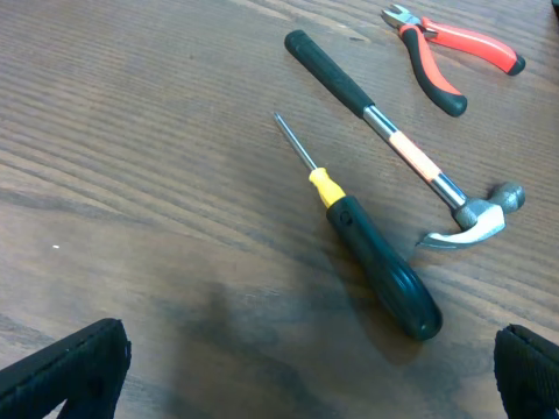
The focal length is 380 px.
Along its own axes, the gripper should go toward the red-handled pliers by eight centimetres to the right and seven centimetres up.
Relative to the gripper, the yellow-handled screwdriver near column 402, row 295 is on the right.
The along-axis distance from the fingertips to the red-handled pliers works out to twenty-three centimetres.
The yellow-handled screwdriver is at a depth of seventeen centimetres.
